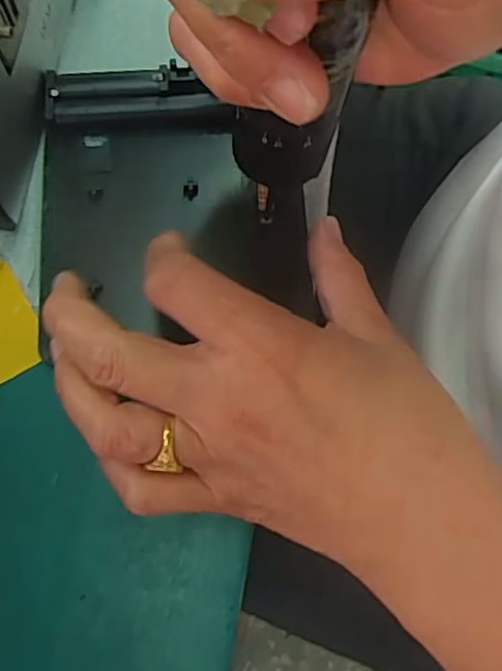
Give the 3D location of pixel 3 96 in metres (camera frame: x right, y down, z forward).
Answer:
(-0.103, -0.100, 0.254)

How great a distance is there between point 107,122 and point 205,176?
4.9 centimetres

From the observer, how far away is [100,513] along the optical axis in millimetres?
239

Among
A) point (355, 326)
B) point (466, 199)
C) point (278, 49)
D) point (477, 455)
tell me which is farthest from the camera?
point (466, 199)

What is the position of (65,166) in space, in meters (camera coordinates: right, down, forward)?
(-0.080, -0.073, 0.266)

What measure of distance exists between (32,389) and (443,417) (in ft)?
0.509

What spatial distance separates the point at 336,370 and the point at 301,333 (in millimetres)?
16

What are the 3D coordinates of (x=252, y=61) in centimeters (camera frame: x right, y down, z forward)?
(0.0, -6.6, 14.9)

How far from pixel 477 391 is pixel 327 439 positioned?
0.133 meters

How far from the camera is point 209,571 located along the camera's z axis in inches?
9.34

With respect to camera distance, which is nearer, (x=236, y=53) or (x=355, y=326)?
(x=236, y=53)

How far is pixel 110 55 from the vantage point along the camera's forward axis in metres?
0.282

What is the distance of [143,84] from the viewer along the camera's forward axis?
0.877 ft

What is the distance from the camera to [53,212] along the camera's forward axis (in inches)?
10.31

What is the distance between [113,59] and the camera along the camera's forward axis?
28.1 centimetres

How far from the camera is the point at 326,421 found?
196 mm

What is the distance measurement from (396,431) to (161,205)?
0.141 meters

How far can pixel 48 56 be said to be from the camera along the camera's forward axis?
27.9 centimetres

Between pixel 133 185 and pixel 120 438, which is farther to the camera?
pixel 133 185

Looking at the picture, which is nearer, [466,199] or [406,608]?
[406,608]

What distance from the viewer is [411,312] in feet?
1.143

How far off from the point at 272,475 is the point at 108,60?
0.201 metres

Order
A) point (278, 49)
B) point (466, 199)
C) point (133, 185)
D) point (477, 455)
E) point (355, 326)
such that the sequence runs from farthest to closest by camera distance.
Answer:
point (466, 199)
point (133, 185)
point (355, 326)
point (477, 455)
point (278, 49)
